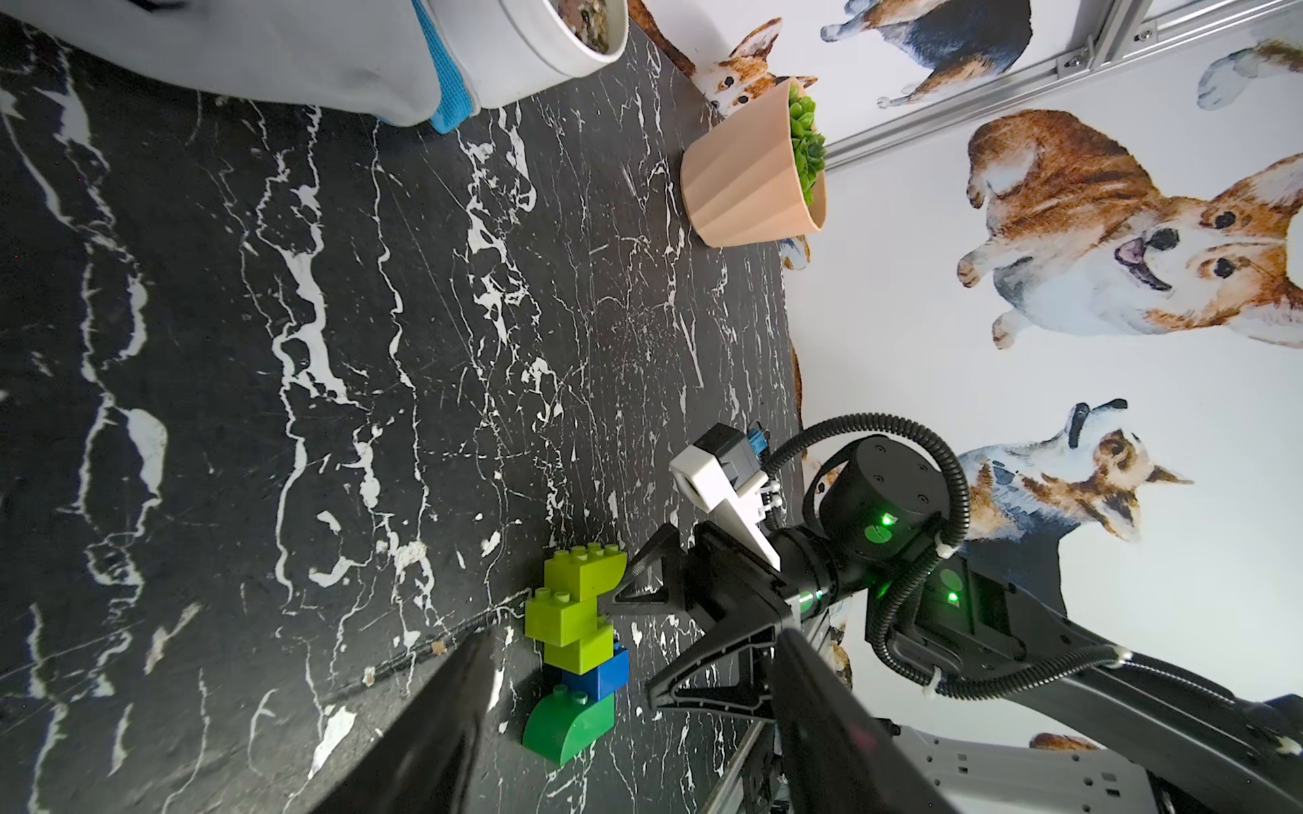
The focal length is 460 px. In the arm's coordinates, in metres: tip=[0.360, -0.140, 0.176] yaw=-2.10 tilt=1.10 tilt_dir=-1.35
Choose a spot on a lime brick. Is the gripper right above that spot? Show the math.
Lime brick: pixel (558, 620)
Going straight down, the gripper lands at: (310, 577)
Offset right in the picture ≈ 0.115 m
Offset up in the picture ≈ -0.035 m
Picture right, in the arm's axes = (cos(yaw), sin(yaw)) = (cos(-2.10), sin(-2.10)) = (-0.505, -0.863)
Picture up, in the arm's axes = (-sin(yaw), cos(yaw)) = (0.863, -0.505)
Move = offset right * picture right + offset up * picture up = 0.115 * (-0.505, -0.863) + (-0.035) * (0.863, -0.505) = (-0.088, -0.082) m
New position = tip + move = (0.360, -0.140) + (-0.088, -0.082) = (0.272, -0.222) m
Distance to move = sqrt((-0.088)^2 + (-0.082)^2) = 0.120 m
Lined up (within 0.02 m)? 0.120 >= 0.02, so no
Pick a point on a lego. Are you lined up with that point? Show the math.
Lego: pixel (572, 719)
Going straight down, the gripper lands at: (310, 577)
Offset right in the picture ≈ 0.131 m
Offset up in the picture ≈ -0.089 m
Picture right, in the arm's axes = (cos(yaw), sin(yaw)) = (cos(-2.10), sin(-2.10)) = (-0.505, -0.863)
Picture up, in the arm's axes = (-sin(yaw), cos(yaw)) = (0.863, -0.505)
Move = offset right * picture right + offset up * picture up = 0.131 * (-0.505, -0.863) + (-0.089) * (0.863, -0.505) = (-0.143, -0.068) m
New position = tip + move = (0.360, -0.140) + (-0.143, -0.068) = (0.217, -0.208) m
Distance to move = sqrt((-0.143)^2 + (-0.068)^2) = 0.158 m
Lined up (within 0.02 m)? 0.158 >= 0.02, so no
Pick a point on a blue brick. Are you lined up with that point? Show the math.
Blue brick: pixel (604, 680)
Going straight down, the gripper lands at: (310, 577)
Offset right in the picture ≈ 0.152 m
Offset up in the picture ≈ -0.074 m
Picture right, in the arm's axes = (cos(yaw), sin(yaw)) = (cos(-2.10), sin(-2.10)) = (-0.505, -0.863)
Picture up, in the arm's axes = (-sin(yaw), cos(yaw)) = (0.863, -0.505)
Move = offset right * picture right + offset up * picture up = 0.152 * (-0.505, -0.863) + (-0.074) * (0.863, -0.505) = (-0.141, -0.094) m
New position = tip + move = (0.360, -0.140) + (-0.141, -0.094) = (0.219, -0.234) m
Distance to move = sqrt((-0.141)^2 + (-0.094)^2) = 0.169 m
Lined up (within 0.02 m)? 0.169 >= 0.02, so no
